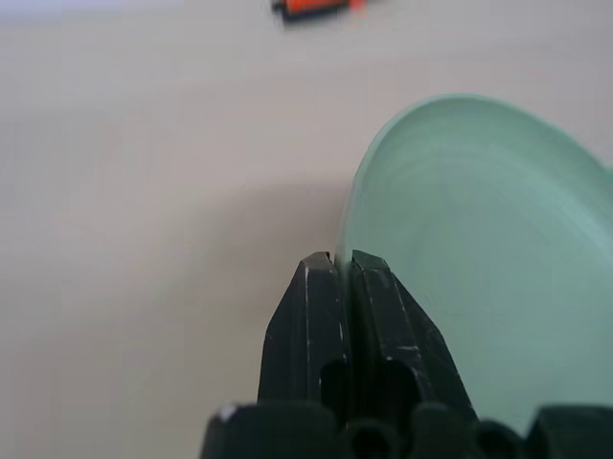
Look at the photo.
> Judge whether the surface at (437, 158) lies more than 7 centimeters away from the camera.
Yes.
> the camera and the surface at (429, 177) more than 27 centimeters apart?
No.
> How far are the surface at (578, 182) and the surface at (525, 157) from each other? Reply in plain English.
~2.9 centimeters
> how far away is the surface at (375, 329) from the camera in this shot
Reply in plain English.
Roughly 6.6 centimeters from the viewpoint.
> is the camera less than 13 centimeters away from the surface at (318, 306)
Yes.
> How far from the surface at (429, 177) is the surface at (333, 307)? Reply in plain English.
Best guess: 9.8 centimeters.
